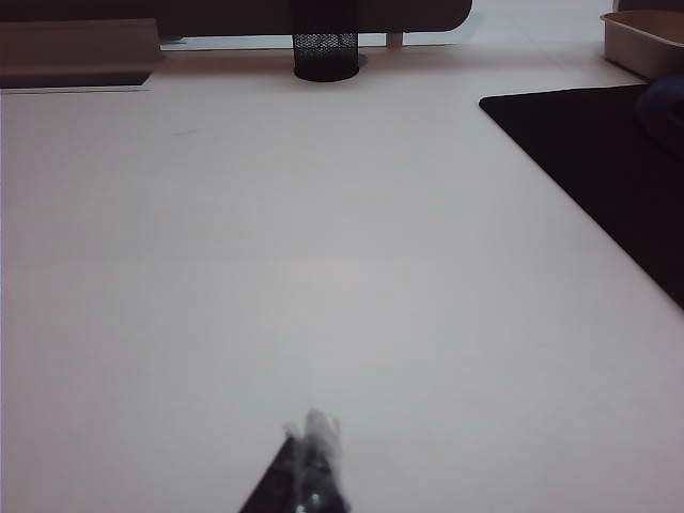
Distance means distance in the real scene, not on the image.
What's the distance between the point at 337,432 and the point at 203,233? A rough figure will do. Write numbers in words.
eight inches
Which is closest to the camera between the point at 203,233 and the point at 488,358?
the point at 488,358
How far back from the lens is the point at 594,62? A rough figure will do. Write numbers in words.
twenty-five inches
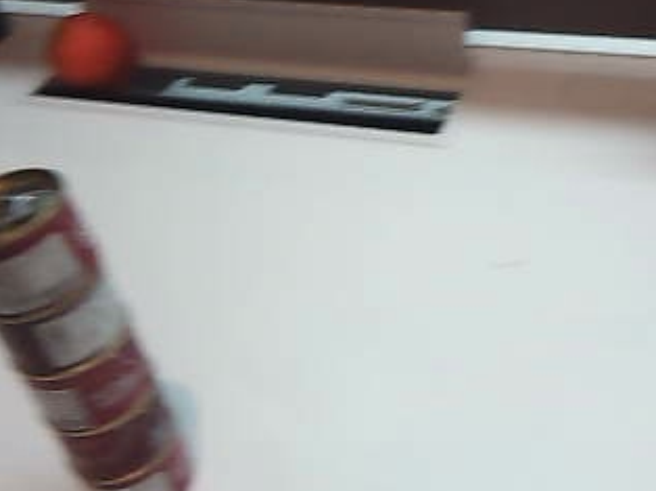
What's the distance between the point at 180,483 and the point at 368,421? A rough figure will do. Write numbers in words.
four inches
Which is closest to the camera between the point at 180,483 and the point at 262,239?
the point at 180,483
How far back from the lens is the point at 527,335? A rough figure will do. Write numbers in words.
twenty-one inches
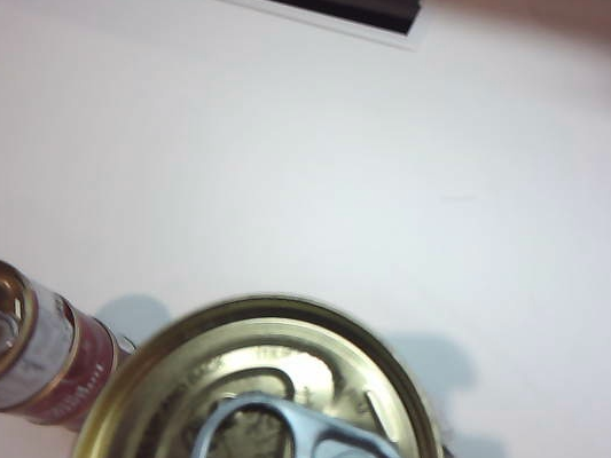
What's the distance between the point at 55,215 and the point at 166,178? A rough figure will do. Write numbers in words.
three inches
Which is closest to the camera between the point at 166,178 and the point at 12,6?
the point at 166,178
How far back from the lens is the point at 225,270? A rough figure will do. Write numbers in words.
fourteen inches
